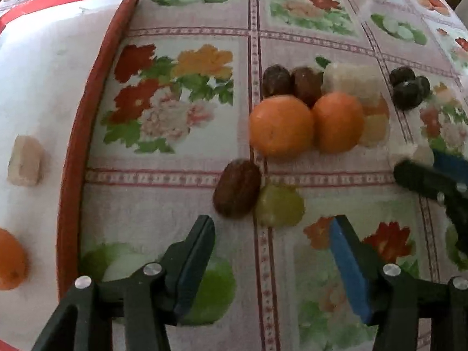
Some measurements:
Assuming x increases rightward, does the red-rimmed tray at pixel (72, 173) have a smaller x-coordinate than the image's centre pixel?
yes
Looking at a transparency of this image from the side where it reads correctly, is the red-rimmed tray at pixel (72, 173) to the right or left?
left
